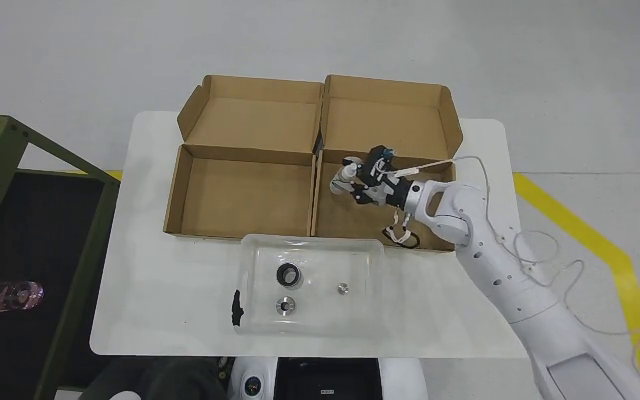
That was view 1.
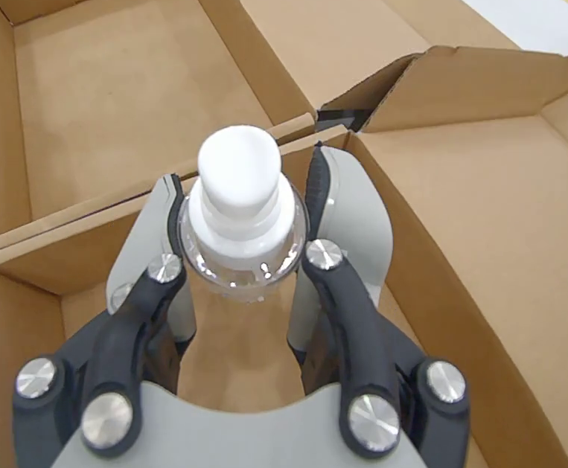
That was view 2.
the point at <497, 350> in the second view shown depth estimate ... 17 centimeters
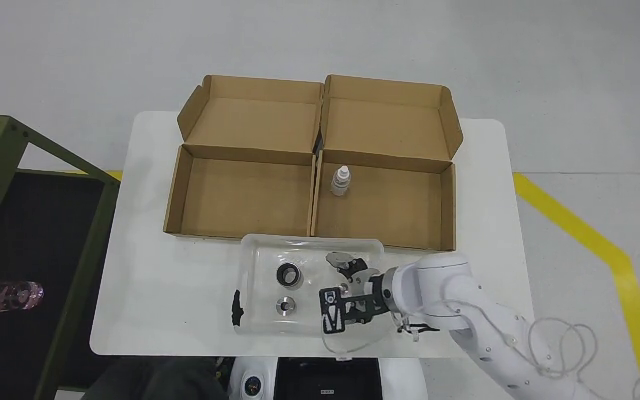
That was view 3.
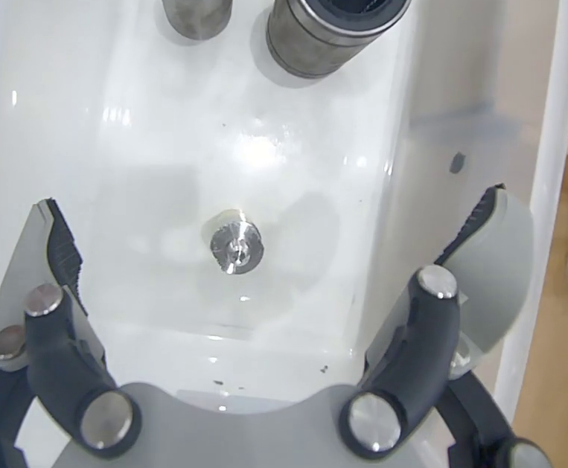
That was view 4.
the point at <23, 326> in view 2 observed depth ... 19 centimeters
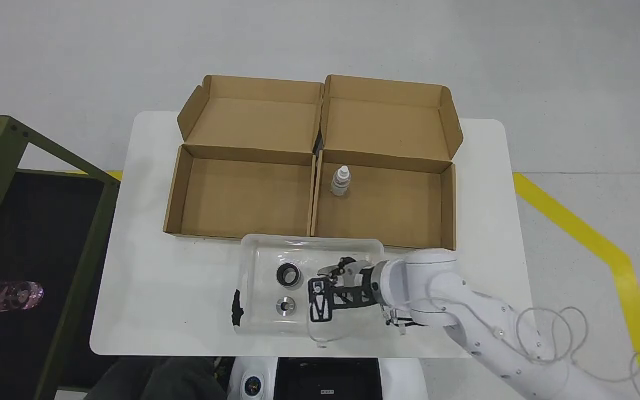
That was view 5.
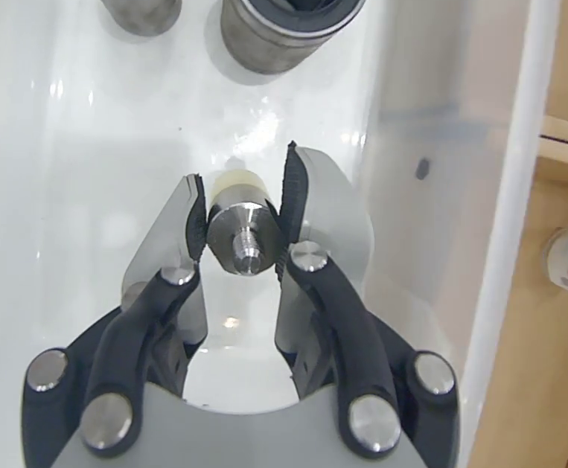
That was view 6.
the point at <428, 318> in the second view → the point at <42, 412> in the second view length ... 19 centimeters
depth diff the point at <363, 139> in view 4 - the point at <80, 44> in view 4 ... 5 centimeters
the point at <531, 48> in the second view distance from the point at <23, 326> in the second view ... 160 centimeters
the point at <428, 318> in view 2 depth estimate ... 21 centimeters
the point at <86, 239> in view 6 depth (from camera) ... 19 centimeters
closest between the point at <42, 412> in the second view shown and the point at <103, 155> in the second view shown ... the point at <42, 412> in the second view shown
